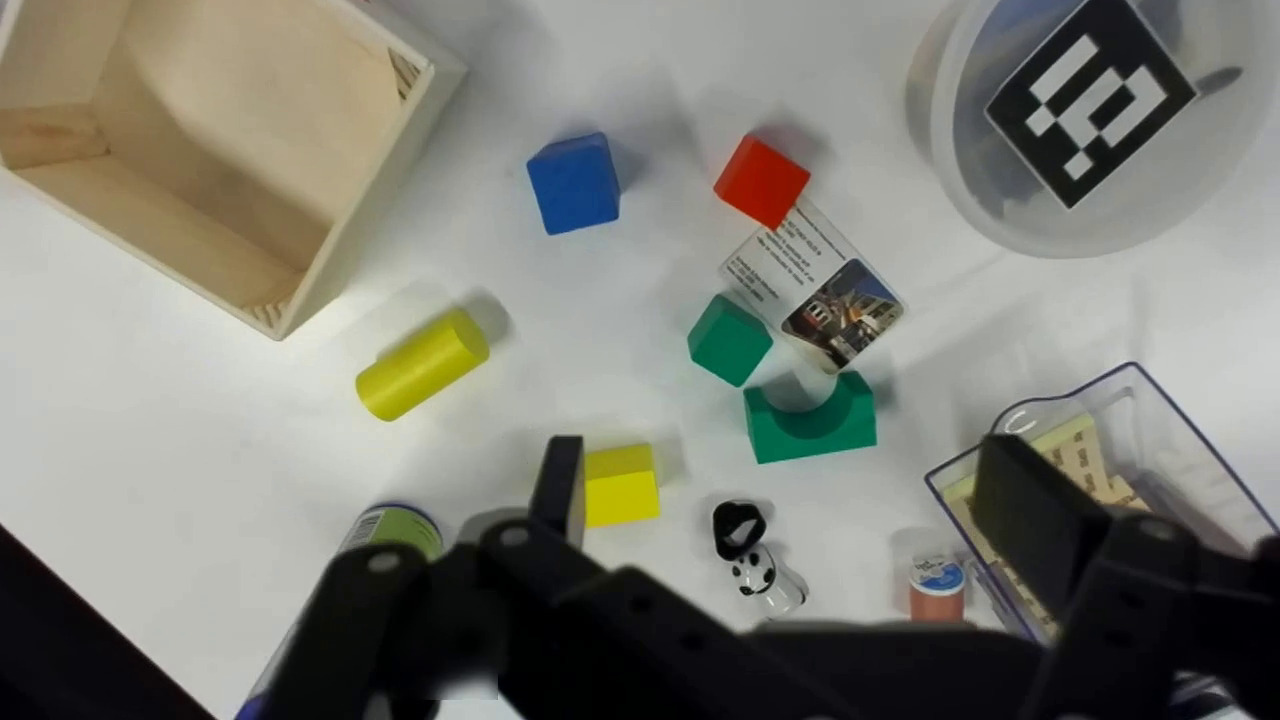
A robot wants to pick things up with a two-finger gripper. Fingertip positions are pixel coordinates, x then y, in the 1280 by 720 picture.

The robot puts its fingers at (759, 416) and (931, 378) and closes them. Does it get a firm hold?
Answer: No

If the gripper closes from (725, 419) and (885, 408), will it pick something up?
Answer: Yes

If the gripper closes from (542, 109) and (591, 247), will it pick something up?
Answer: Yes

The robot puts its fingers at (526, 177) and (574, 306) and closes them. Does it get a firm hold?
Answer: No

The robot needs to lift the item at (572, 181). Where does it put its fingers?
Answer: [[521, 192], [640, 164]]

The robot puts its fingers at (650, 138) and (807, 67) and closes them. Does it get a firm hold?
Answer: No

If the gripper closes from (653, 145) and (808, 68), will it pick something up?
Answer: No

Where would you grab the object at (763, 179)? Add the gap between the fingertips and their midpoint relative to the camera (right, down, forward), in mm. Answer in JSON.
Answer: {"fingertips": [[708, 148], [804, 206]], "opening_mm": 52, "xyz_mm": [51, -86, 333]}

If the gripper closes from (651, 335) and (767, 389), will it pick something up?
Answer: No

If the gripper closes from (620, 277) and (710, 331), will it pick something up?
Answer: No

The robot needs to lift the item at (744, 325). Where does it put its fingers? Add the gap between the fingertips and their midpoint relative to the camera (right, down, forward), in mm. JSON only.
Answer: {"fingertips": [[683, 304], [769, 358]], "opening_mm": 52, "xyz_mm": [40, -17, 362]}

